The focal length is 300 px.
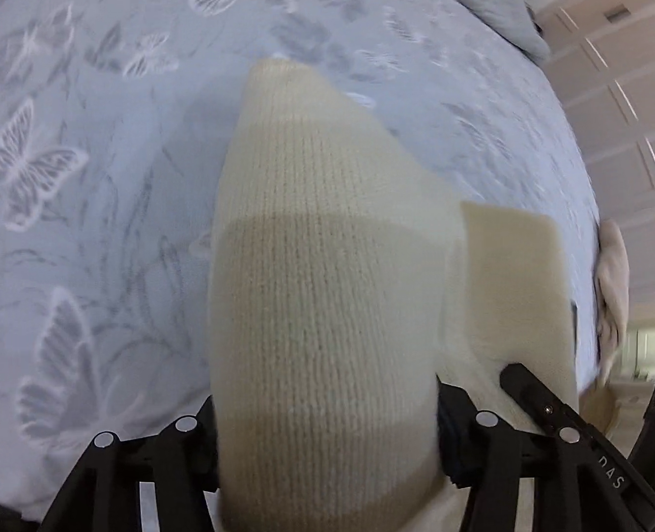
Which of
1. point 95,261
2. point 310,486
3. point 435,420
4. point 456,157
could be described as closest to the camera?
point 310,486

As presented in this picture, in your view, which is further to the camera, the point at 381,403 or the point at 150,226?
the point at 150,226

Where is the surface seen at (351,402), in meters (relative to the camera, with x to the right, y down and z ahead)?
(0.006, 0.033, 0.068)

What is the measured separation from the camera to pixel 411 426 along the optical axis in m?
0.075

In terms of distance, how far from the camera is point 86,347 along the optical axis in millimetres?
136

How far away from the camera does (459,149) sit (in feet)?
1.069

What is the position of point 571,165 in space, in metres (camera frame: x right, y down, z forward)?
(0.690, -0.301, 0.620)

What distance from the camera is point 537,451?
0.057 meters

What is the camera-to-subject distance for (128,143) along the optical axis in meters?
0.168

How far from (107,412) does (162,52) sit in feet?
0.934

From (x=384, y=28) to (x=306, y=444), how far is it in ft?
1.585

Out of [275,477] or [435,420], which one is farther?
[435,420]

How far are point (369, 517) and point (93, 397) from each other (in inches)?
6.74

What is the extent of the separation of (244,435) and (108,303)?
0.143 meters

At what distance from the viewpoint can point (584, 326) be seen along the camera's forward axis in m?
0.452

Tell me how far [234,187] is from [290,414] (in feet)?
0.252

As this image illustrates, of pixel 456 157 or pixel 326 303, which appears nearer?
pixel 326 303

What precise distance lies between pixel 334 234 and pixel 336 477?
0.068 meters

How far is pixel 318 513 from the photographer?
57 millimetres

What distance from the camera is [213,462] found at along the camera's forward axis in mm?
63

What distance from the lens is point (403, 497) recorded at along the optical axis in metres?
0.066

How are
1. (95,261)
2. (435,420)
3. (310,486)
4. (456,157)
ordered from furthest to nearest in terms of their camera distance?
(456,157) → (95,261) → (435,420) → (310,486)

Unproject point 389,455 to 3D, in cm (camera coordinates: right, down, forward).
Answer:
(1.6, 5.0, 6.8)
